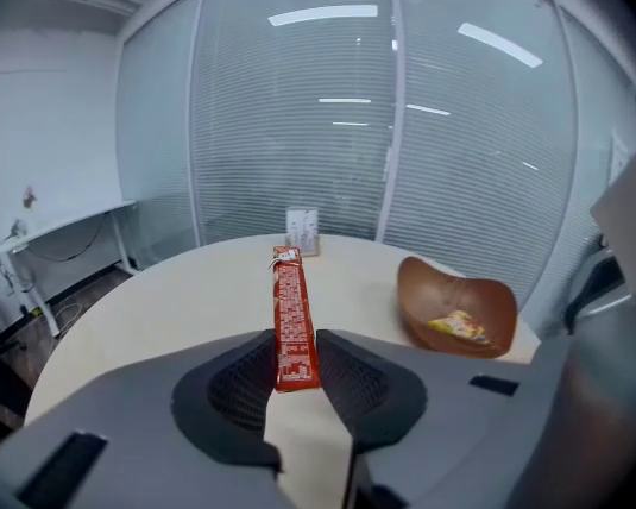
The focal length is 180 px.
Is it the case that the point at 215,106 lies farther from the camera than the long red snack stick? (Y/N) Y
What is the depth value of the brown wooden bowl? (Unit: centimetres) roughly 34.9 centimeters
